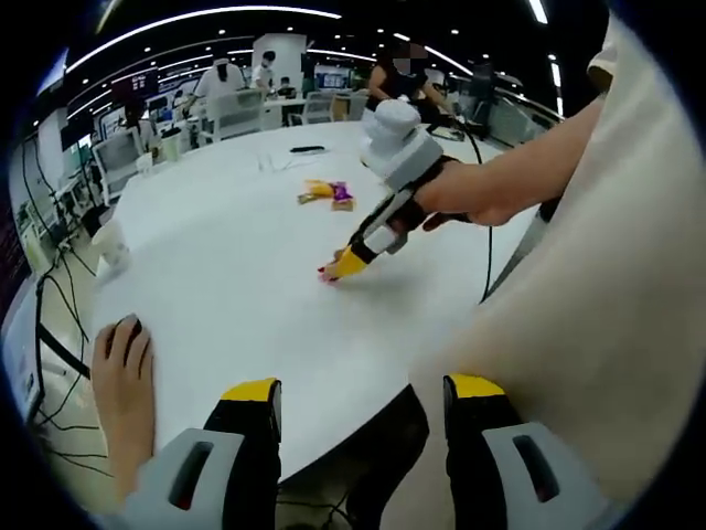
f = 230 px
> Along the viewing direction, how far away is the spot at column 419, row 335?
11 inches
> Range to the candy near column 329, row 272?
12 inches
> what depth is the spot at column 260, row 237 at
14 inches
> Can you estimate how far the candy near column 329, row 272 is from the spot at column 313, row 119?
120 inches
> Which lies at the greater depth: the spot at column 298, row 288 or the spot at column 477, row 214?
the spot at column 298, row 288
